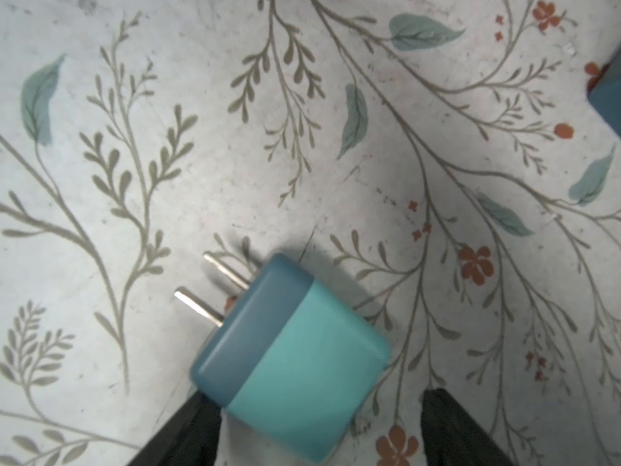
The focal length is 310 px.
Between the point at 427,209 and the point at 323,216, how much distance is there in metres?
0.04

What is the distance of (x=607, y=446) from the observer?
126 mm

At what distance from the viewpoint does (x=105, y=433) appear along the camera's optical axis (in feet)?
0.35

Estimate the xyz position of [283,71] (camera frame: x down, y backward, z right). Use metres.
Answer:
(-0.056, -0.115, -0.010)

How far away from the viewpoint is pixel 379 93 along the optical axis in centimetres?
11.8

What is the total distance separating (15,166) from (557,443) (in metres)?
0.22

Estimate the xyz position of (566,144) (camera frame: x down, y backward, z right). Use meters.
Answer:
(-0.036, -0.127, 0.110)

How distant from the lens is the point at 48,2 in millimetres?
107

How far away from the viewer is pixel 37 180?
0.10 m

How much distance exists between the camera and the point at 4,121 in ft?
0.34

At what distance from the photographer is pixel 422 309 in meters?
0.12

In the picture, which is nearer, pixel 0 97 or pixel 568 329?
pixel 0 97

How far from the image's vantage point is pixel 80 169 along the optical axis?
0.350ft

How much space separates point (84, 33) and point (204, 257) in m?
0.08

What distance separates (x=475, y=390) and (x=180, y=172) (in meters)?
0.14

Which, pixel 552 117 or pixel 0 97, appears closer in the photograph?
pixel 0 97

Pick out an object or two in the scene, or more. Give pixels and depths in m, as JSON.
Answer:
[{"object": "floral counter", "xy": [112, 101], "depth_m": 0.108}, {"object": "turquoise plug", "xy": [294, 358], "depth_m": 0.087}]
